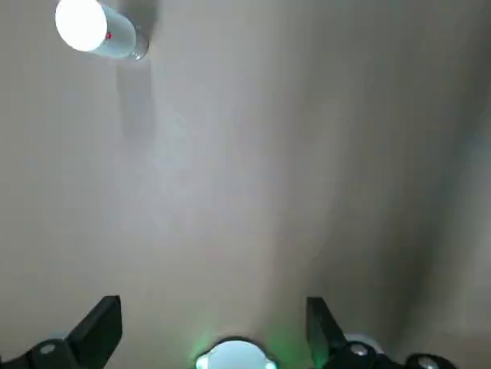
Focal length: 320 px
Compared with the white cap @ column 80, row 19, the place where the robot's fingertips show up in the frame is lower.
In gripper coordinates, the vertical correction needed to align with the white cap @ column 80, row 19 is 23 cm up.
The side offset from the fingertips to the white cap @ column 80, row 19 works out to 17 cm to the left.
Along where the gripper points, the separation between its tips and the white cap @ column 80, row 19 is 23 cm.
